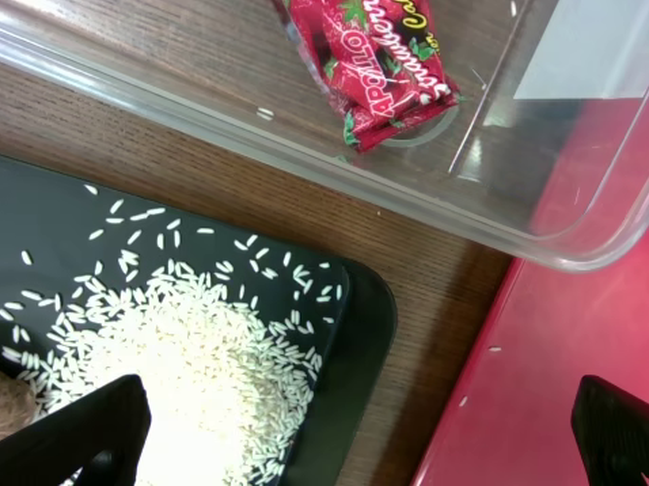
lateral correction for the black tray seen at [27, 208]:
12.7 cm left
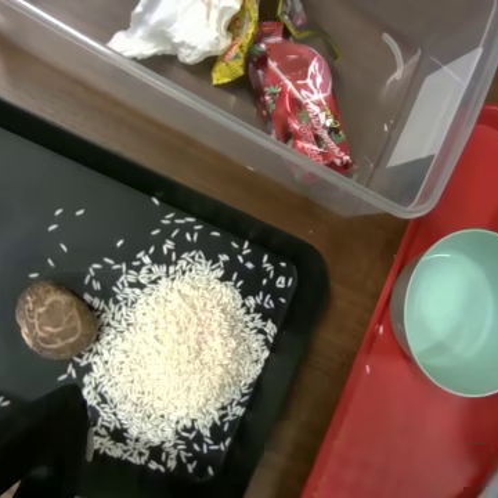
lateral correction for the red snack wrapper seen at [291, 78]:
1.2 cm left
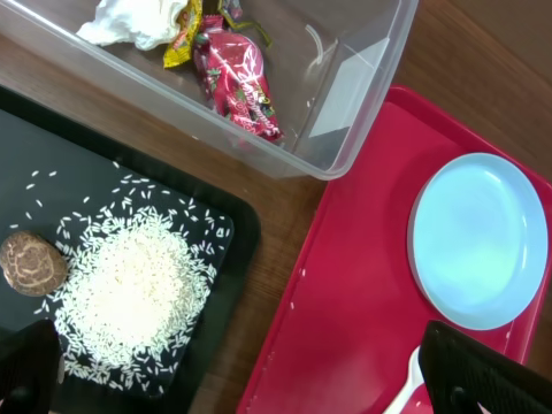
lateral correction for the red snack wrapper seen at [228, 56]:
1.2 cm left
